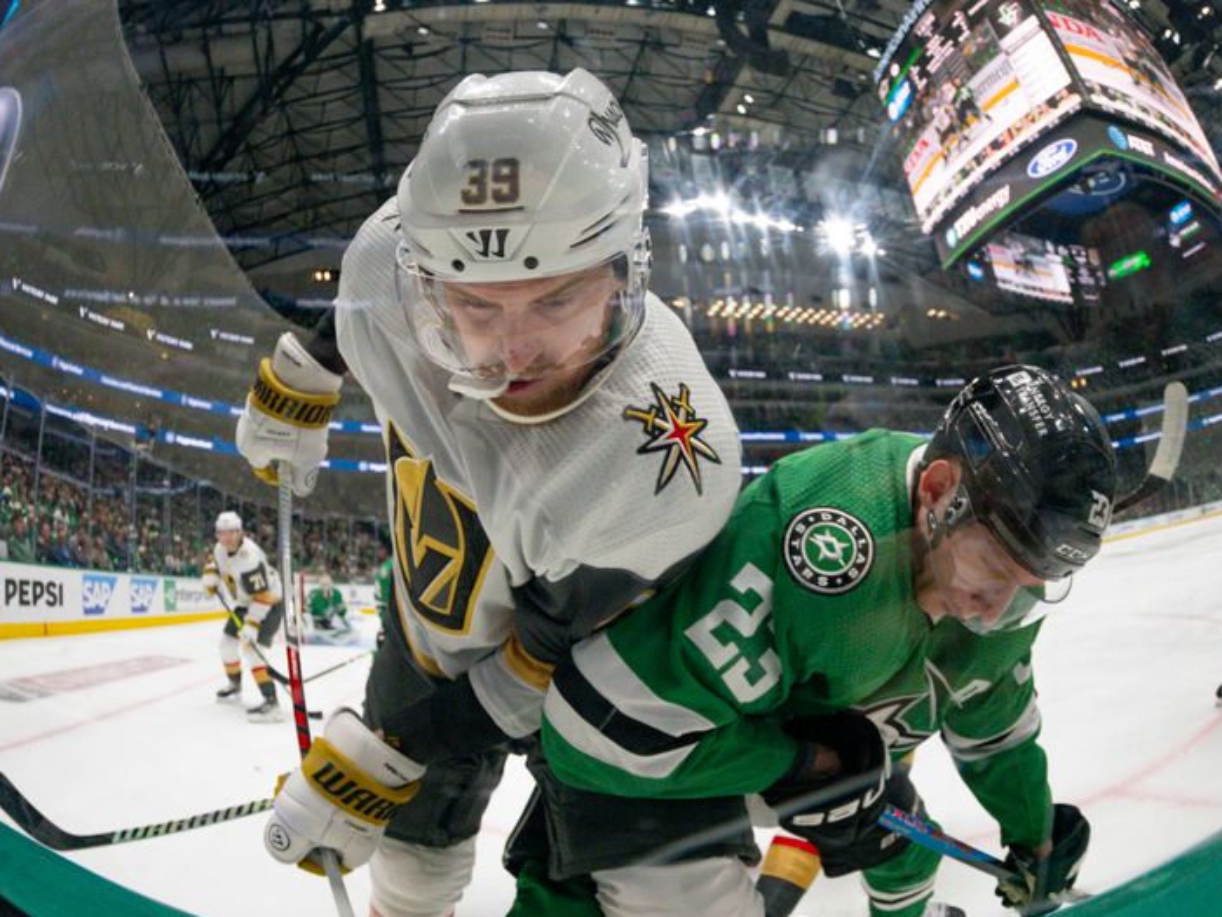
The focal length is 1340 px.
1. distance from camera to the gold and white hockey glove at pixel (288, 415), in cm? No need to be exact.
197 cm
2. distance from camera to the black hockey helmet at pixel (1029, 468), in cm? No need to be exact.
185 cm
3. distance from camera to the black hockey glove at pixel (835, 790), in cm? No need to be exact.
192 cm
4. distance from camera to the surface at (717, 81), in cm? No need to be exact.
174 cm
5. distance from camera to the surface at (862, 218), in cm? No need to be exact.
175 cm
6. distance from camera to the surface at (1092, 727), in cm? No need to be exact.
171 cm
